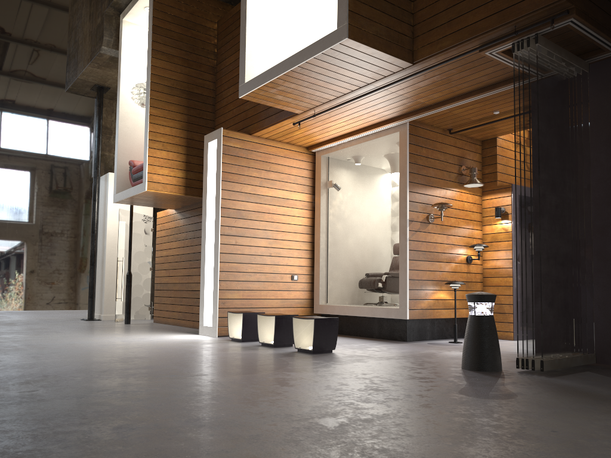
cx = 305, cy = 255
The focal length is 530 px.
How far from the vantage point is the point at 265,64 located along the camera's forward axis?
6645 millimetres

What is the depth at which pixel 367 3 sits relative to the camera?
517 cm

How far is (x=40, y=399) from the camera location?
3.23 m

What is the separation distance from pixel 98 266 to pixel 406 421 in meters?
10.4

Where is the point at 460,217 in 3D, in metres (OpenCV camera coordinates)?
(2.31, -0.56, 7.88)

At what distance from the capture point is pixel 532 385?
3948 millimetres

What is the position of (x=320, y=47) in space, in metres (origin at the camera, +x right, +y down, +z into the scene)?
(0.15, -2.08, 5.29)

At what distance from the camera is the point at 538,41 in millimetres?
4685

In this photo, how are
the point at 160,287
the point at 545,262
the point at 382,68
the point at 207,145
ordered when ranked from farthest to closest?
the point at 160,287 > the point at 207,145 > the point at 382,68 > the point at 545,262

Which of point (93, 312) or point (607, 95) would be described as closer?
point (607, 95)

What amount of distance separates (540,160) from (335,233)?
14.8 feet

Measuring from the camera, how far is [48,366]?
4.58m

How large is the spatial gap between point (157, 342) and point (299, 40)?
437 cm

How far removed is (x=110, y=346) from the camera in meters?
6.27

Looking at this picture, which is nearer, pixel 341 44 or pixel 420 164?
pixel 341 44

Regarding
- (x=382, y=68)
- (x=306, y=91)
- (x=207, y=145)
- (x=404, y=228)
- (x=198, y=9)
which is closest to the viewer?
(x=382, y=68)

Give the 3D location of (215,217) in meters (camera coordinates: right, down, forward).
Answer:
(-1.33, -0.56, 7.82)

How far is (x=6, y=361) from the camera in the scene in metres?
4.84

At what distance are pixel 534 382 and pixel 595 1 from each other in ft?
10.9

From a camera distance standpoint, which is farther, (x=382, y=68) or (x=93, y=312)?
(x=93, y=312)

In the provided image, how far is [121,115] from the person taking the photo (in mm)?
9571

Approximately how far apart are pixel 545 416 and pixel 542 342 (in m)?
1.71

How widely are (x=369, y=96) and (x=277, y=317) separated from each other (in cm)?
291
